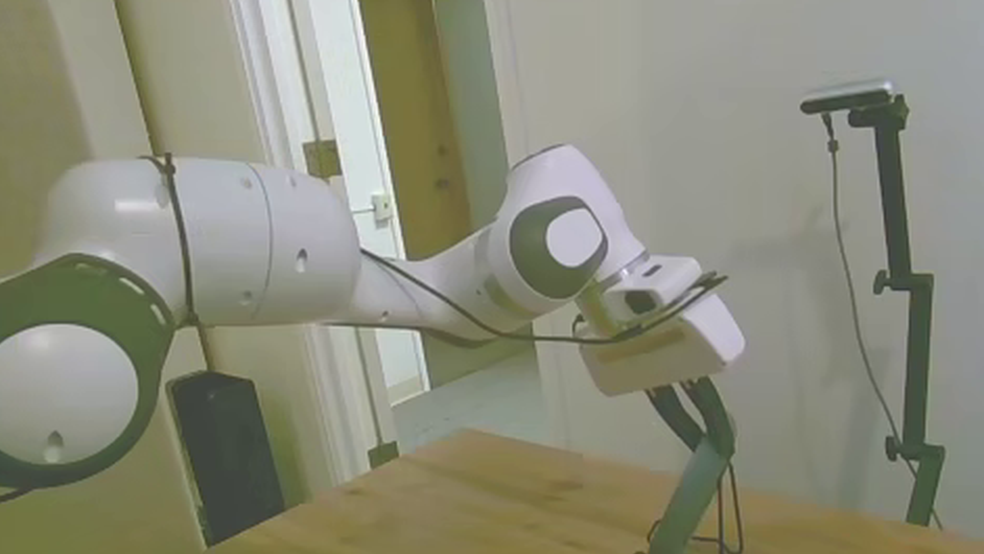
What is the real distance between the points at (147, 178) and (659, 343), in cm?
46.0
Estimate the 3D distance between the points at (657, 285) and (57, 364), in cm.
47.1
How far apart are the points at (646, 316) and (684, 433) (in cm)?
15.5
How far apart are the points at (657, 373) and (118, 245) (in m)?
0.493
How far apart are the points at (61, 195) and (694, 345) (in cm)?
50.0
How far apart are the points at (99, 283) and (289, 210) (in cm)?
13.1
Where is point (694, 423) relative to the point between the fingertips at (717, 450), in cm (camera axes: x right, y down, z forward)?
-2.2, -2.7, 1.3
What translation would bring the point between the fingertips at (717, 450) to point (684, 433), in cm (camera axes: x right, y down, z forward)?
-3.4, -1.7, 0.5
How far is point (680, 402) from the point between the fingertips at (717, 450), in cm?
6.2
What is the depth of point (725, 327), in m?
0.745
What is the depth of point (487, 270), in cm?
70.3
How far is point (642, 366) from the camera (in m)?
0.823
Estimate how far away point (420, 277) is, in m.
0.746
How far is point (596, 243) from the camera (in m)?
0.722
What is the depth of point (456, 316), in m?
0.750
